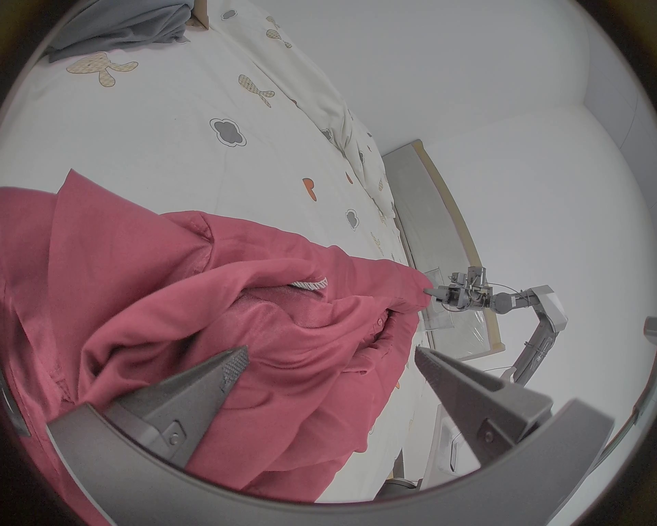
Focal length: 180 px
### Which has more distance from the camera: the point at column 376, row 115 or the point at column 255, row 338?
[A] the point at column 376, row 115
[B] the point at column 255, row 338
[A]

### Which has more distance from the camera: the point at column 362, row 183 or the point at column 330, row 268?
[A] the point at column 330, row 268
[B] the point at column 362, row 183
[B]

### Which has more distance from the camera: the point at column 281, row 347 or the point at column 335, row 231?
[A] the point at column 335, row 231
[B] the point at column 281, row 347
[A]

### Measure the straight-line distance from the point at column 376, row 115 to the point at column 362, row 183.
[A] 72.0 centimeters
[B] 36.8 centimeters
[A]

